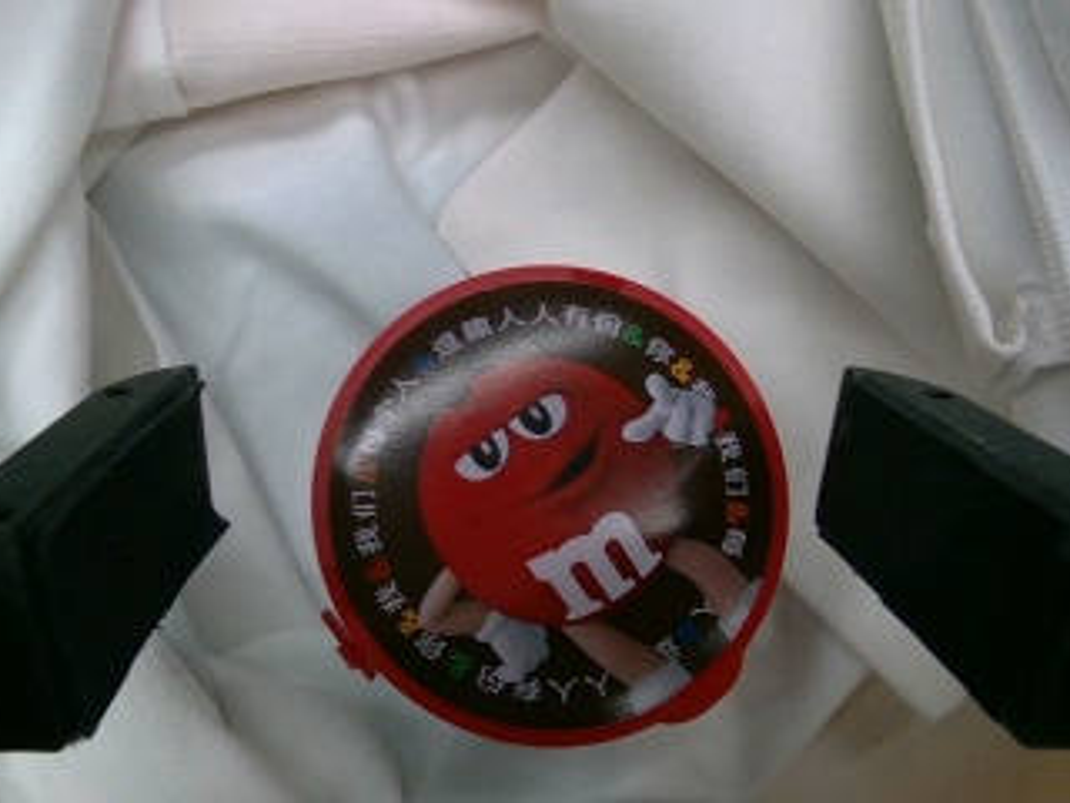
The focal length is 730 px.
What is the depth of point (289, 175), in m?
0.182
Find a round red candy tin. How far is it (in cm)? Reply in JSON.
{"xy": [553, 493], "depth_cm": 9.5}
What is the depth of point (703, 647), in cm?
9.4
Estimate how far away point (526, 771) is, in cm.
13.0
